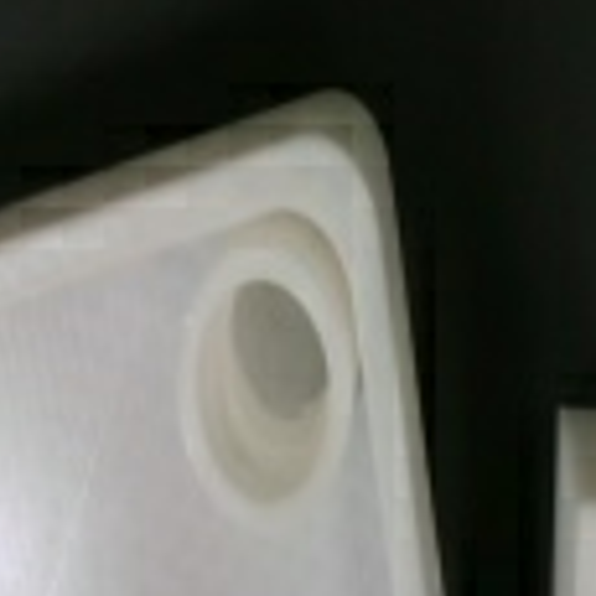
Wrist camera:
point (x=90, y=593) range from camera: 20.0 cm
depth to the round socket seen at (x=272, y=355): 17.9 cm
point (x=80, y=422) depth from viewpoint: 19.3 cm
